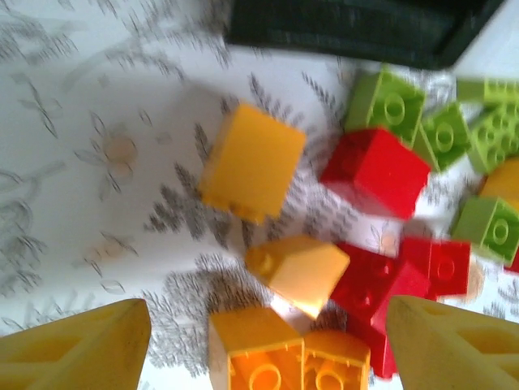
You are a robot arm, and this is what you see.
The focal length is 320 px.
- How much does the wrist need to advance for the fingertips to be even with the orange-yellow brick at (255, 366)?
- 1.1 centimeters ahead.
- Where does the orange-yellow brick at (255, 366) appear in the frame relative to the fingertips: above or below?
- The orange-yellow brick at (255, 366) appears below the fingertips in the frame.
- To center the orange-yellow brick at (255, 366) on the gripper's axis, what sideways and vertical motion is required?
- It's 0.4 centimeters to the left and 4.1 centimeters down.
